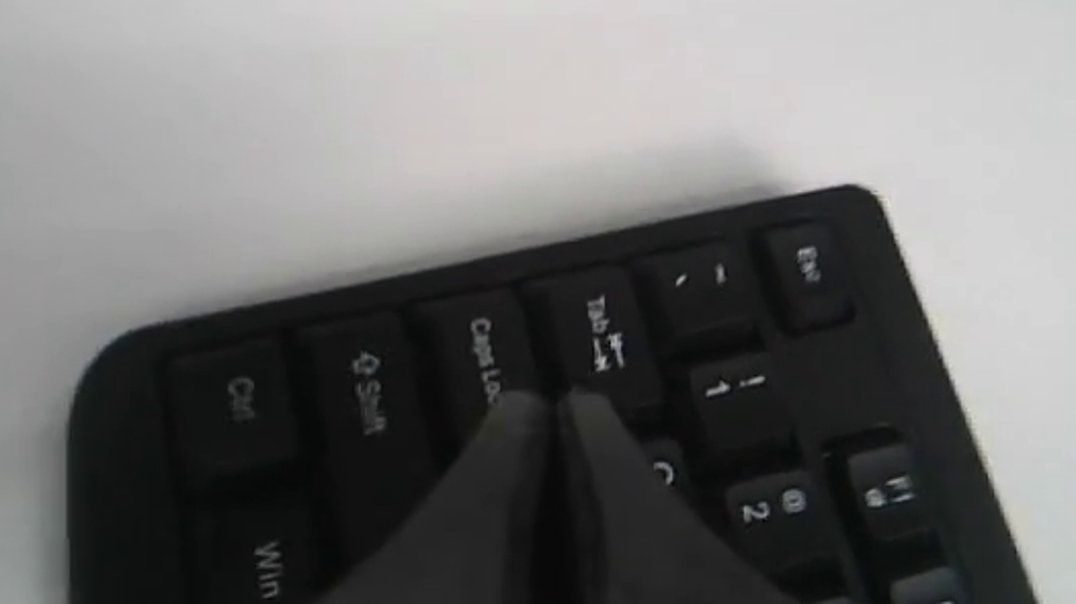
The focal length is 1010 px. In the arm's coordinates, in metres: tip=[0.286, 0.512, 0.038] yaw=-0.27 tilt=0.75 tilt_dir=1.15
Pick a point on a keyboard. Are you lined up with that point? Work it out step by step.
Keyboard: pixel (365, 379)
Going straight down, the gripper lands at: (496, 554)
Offset right in the image ≈ -0.023 m
Offset up in the image ≈ 0.024 m
Image right, in the arm's axes = (cos(yaw), sin(yaw)) = (cos(-0.27), sin(-0.27)) = (0.964, -0.267)
Image up, in the arm's axes = (-sin(yaw), cos(yaw)) = (0.267, 0.964)
Move = offset right × image right + offset up × image up = -0.023 × (0.964, -0.267) + 0.024 × (0.267, 0.964) = (-0.016, 0.029) m
New position = tip + move = (0.286, 0.512) + (-0.016, 0.029) = (0.270, 0.541) m
Distance to move = √((-0.016)² + 0.029²) = 0.033 m
Lined up (within 0.02 m)? 0.033 ≥ 0.02, so no
